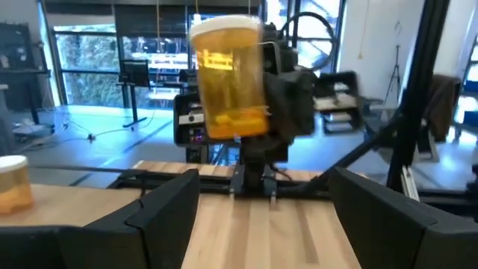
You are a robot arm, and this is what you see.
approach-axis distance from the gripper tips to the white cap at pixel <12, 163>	165 mm
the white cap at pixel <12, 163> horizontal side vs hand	Left
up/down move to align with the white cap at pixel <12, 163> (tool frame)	Down by 74 mm
